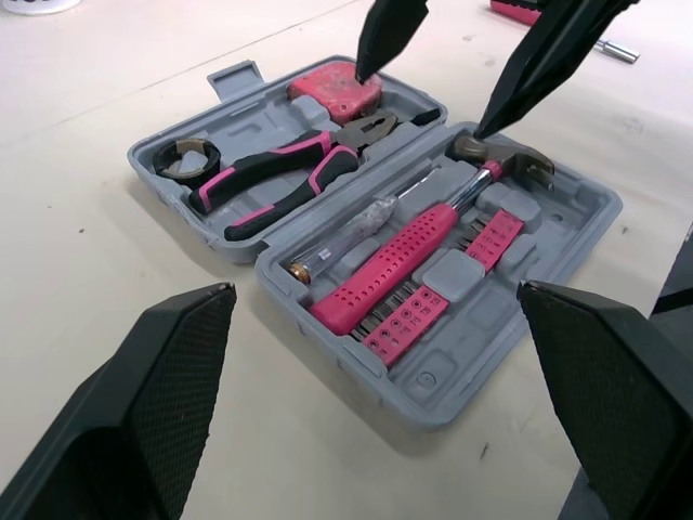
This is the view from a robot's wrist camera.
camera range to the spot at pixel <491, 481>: 6.5 in
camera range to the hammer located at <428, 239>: 8.9 in
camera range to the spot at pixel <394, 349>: 7.4 in
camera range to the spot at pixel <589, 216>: 10.2 in
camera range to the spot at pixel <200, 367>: 3.2 in
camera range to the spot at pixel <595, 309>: 2.9 in
